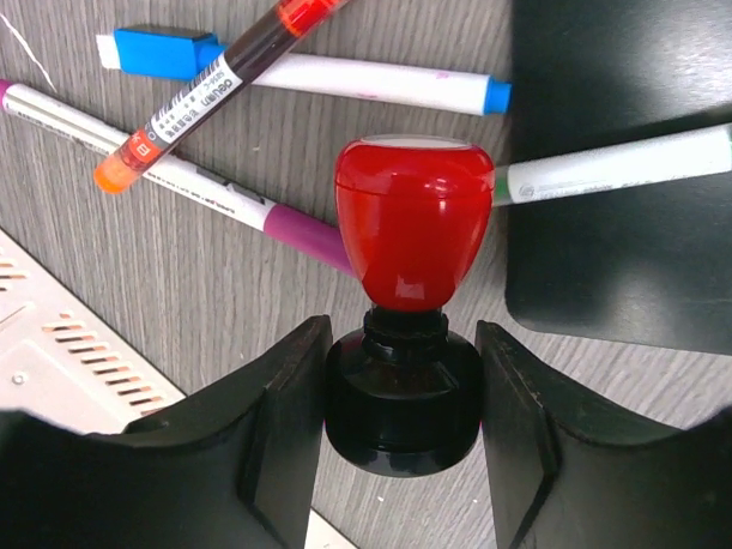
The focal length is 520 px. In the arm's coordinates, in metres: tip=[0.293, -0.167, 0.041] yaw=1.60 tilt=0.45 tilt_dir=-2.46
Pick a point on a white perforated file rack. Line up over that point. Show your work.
White perforated file rack: at (8, 348)
Going straight down, the gripper lands at: (398, 326)
Offset right in the image ≈ -0.151 m
Offset up in the image ≈ -0.035 m
Image right, in the arm's axes = (cos(yaw), sin(yaw)) = (cos(1.60), sin(1.60)) = (-0.029, 1.000)
Image up, in the arm's axes = (-sin(yaw), cos(yaw)) = (-1.000, -0.029)
Move = offset right × image right + offset up × image up = -0.151 × (-0.029, 1.000) + (-0.035) × (-1.000, -0.029) = (0.039, -0.150) m
Goal = tip + move = (0.293, -0.167) + (0.039, -0.150) = (0.332, -0.317) m
Distance to move = √(0.039² + (-0.150)²) = 0.155 m
Already lined up (within 0.02 m)? 0.155 ≥ 0.02, so no
